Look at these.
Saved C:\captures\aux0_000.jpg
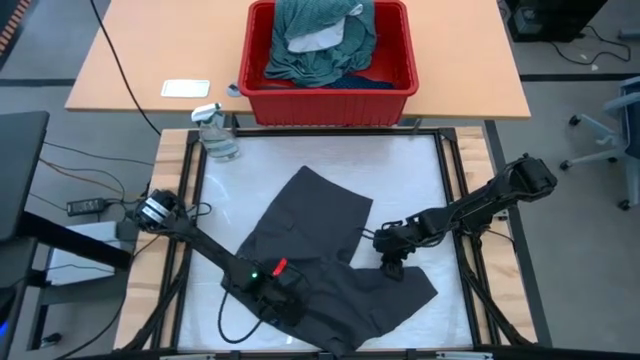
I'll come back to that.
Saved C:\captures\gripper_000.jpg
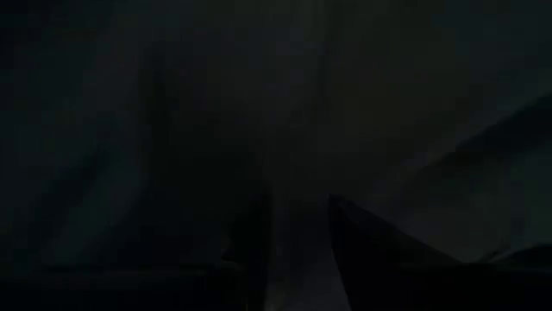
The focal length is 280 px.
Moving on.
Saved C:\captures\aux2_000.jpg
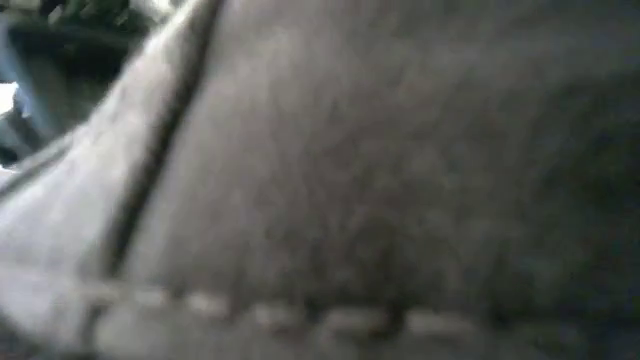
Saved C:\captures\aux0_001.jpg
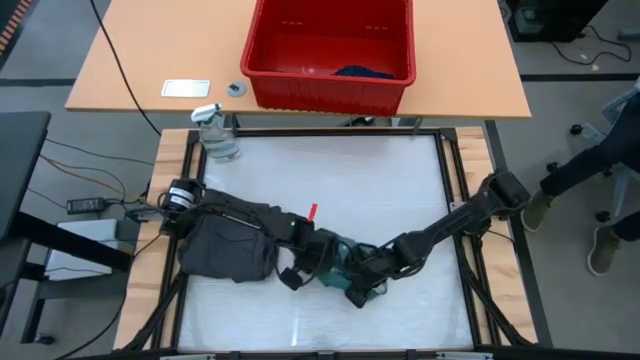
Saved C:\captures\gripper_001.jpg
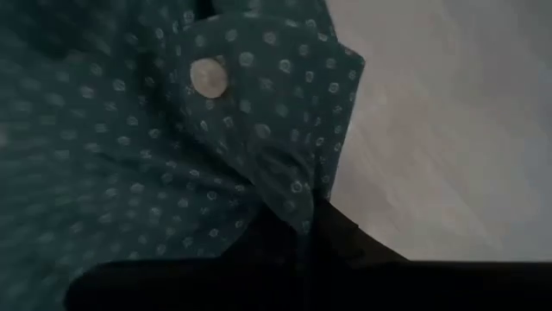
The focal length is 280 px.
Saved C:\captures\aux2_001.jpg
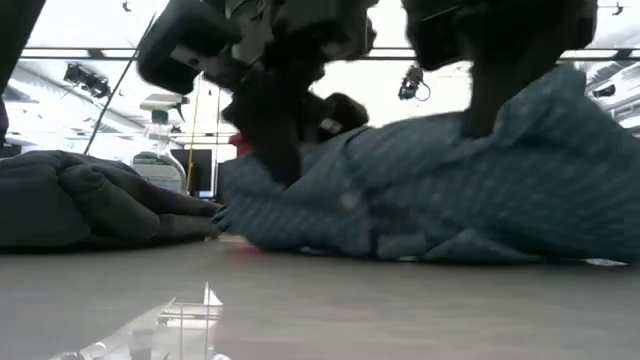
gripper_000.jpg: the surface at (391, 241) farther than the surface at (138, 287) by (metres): 0.031
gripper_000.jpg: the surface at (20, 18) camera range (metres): 0.088
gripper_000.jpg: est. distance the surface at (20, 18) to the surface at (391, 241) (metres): 0.128
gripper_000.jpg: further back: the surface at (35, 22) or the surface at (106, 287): surface at (35, 22)
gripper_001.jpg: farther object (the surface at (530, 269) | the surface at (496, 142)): surface at (496, 142)
